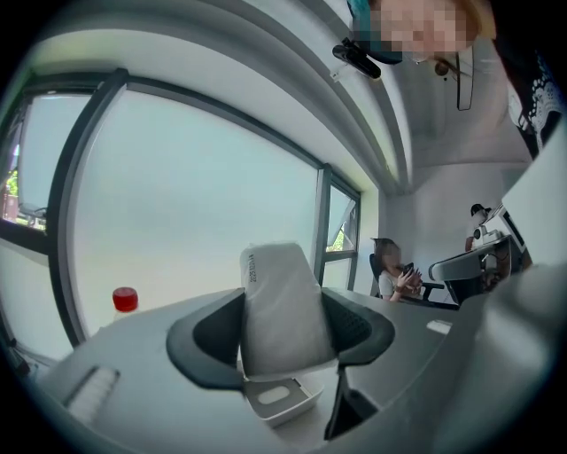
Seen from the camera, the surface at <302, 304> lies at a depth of 9.4 centimeters.
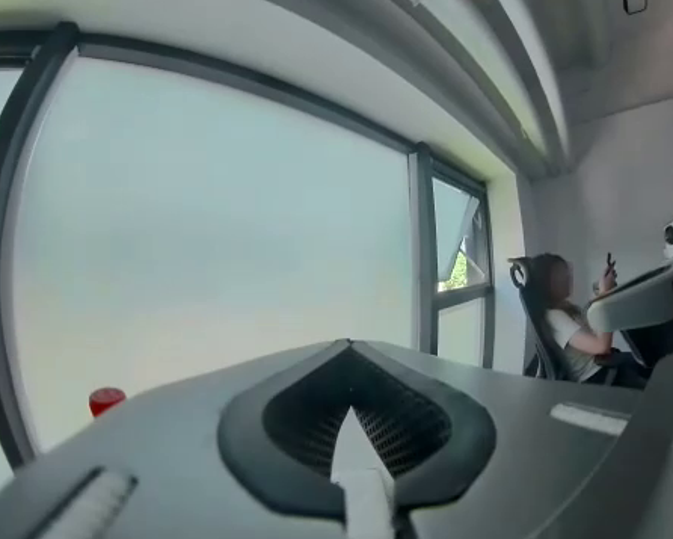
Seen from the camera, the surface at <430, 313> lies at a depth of 108.8 centimeters.
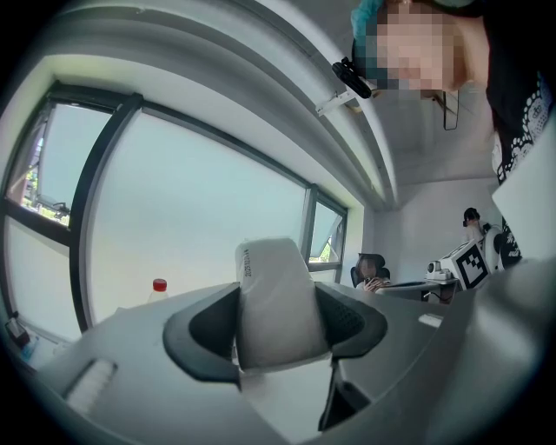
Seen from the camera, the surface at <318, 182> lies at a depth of 131.2 centimeters.
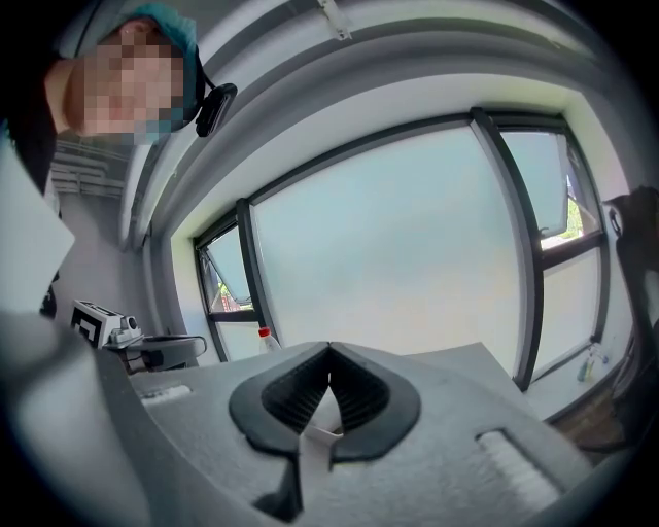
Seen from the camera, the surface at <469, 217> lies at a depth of 62.2 centimeters.
